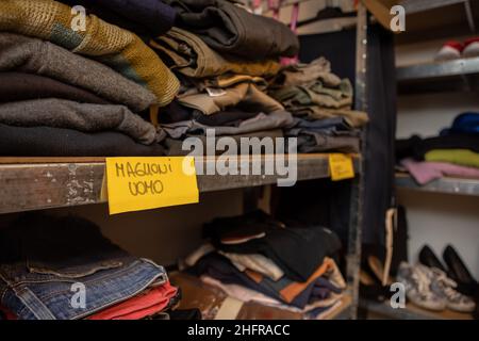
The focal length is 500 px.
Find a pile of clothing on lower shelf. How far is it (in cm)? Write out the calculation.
Pixel: (271, 264)
Opposite edges: (199, 247), (344, 281)
Apparent size = sqrt((344 - 199)^2 + (281 - 247)^2) = 149 px
Physical size: about 38.7 cm
Depth = focal length * physical size / apparent size = 500 * 38.7 / 149 = 129.9 cm
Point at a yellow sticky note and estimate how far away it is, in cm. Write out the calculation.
Pixel: (150, 182)
Opposite edges: (106, 185), (196, 180)
Apparent size = sqrt((196 - 106)^2 + (185 - 180)^2) = 90 px
Physical size: about 15.5 cm
Depth = focal length * physical size / apparent size = 500 * 15.5 / 90 = 86.1 cm
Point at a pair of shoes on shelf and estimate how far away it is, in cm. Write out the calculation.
Pixel: (432, 289)
Opposite edges: (398, 271), (473, 310)
Apparent size = sqrt((473 - 398)^2 + (310 - 271)^2) = 85 px
Physical size: about 26.9 cm
Depth = focal length * physical size / apparent size = 500 * 26.9 / 85 = 158.2 cm
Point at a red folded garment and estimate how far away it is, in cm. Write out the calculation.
Pixel: (139, 305)
Opposite edges: (88, 319), (177, 291)
Apparent size = sqrt((177 - 88)^2 + (319 - 291)^2) = 93 px
Physical size: about 17.4 cm
Depth = focal length * physical size / apparent size = 500 * 17.4 / 93 = 93.5 cm
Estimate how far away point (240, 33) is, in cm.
104.2
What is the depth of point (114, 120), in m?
0.870
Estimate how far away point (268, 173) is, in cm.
106.3
